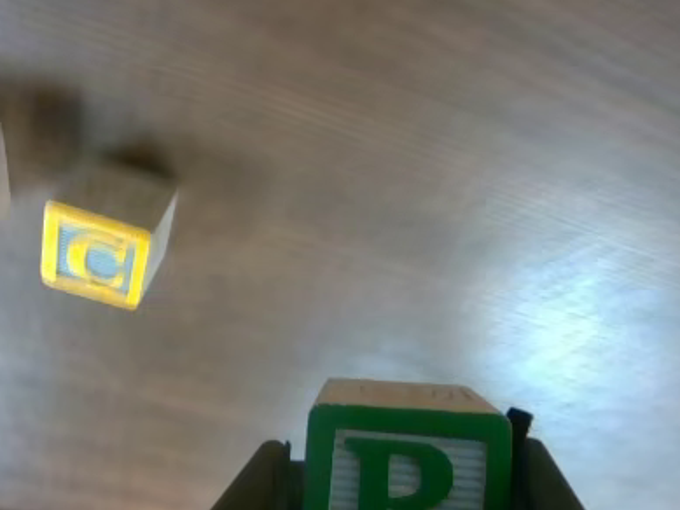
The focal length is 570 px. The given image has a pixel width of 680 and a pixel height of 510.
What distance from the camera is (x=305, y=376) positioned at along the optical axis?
242 millimetres

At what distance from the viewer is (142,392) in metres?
0.254

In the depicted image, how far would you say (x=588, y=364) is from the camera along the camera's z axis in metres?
0.229

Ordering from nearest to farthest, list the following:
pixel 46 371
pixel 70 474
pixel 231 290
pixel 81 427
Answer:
pixel 231 290
pixel 46 371
pixel 81 427
pixel 70 474

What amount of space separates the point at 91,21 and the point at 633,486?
307 millimetres

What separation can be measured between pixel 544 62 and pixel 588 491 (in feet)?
0.737

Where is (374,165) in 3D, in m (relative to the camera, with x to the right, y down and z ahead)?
(0.011, -0.029, 0.183)

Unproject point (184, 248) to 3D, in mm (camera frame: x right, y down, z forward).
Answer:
(-56, -2, 208)

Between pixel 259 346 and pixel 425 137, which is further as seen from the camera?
pixel 259 346

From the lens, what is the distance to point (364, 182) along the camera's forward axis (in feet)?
0.615

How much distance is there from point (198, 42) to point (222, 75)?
0.036ft

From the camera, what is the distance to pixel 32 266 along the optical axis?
0.712ft

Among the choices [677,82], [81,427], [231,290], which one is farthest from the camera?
[81,427]

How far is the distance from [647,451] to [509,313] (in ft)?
0.384

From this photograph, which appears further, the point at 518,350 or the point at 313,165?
the point at 518,350

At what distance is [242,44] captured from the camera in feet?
0.539

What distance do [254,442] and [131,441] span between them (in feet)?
0.195

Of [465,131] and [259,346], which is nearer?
[465,131]

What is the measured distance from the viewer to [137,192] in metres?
0.181

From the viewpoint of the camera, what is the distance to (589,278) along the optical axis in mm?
204

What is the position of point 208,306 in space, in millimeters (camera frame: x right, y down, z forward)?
(-51, 20, 223)

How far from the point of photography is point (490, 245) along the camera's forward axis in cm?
19.8

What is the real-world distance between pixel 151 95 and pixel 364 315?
0.108m
